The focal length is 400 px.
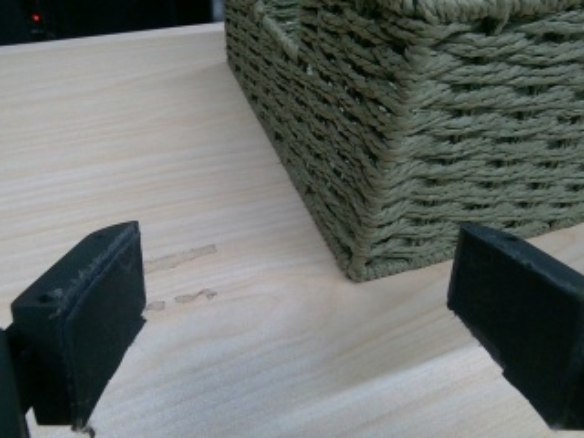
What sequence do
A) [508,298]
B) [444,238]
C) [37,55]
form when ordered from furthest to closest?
[37,55] → [444,238] → [508,298]

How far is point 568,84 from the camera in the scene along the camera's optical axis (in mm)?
155

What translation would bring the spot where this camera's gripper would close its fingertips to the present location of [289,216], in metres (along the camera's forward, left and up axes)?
(0.112, 0.003, 0.009)

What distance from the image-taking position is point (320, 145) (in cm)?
19.6

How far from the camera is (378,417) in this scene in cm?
15.4

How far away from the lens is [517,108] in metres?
0.153

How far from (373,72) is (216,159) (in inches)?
5.50

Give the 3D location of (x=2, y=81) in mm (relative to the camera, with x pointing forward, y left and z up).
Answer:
(318, 247, 118)

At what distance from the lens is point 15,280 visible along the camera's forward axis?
0.609 feet

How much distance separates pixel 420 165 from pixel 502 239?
6.9cm

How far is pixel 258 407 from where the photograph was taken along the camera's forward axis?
0.153 metres

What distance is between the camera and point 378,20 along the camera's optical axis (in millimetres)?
133

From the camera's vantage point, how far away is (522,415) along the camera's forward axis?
15.8cm

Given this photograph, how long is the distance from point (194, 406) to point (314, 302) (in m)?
0.069

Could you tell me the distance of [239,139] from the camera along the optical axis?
27.4 centimetres

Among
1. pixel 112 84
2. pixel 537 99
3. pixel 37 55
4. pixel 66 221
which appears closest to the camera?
pixel 537 99

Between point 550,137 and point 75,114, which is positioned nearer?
point 550,137

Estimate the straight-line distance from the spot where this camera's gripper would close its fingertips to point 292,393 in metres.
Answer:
0.076

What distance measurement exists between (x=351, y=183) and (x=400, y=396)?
8.9 cm

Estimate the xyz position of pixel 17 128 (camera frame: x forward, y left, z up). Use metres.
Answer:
(0.272, 0.200, 0.066)

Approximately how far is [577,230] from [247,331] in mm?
188

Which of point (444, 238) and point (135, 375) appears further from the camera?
point (444, 238)

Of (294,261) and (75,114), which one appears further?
(75,114)

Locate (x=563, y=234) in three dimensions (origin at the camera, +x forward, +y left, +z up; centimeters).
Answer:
(22.4, -14.6, -0.8)

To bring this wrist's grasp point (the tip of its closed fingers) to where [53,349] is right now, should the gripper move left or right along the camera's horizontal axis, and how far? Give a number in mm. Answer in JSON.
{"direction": "left", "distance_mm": 41}

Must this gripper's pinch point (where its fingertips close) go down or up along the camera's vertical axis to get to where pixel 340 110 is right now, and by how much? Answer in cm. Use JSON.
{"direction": "up", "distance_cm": 5.4}

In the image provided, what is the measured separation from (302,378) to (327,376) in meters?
0.011
